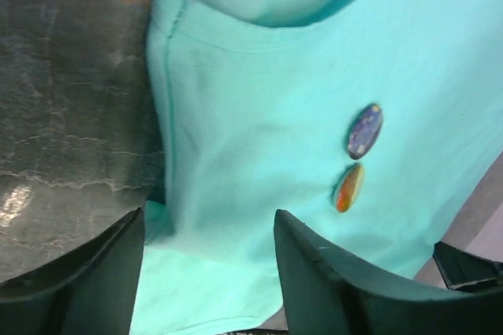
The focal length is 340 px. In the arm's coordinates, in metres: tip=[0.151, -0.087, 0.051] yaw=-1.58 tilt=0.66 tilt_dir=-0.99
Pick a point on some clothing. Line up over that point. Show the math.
Clothing: pixel (425, 50)
Going straight down, the gripper lands at: (168, 180)
Offset right in the image: about 0.225 m
Offset up in the image: about 0.042 m
Image right, in the arm's axes = (cos(yaw), sin(yaw)) = (cos(-1.58), sin(-1.58)) = (-0.009, -1.000)
Image up, in the arm's axes = (-sin(yaw), cos(yaw)) = (1.000, -0.009)
Move = offset right * image right + offset up * image up = 0.225 * (-0.009, -1.000) + 0.042 * (1.000, -0.009) = (0.040, -0.225) m
Goal = tip + move = (0.151, -0.087) + (0.040, -0.225) = (0.191, -0.312) m
Length of the move = sqrt(0.040^2 + (-0.225)^2) = 0.229 m
Lined up before the move (within 0.02 m)? 0.229 >= 0.02, so no
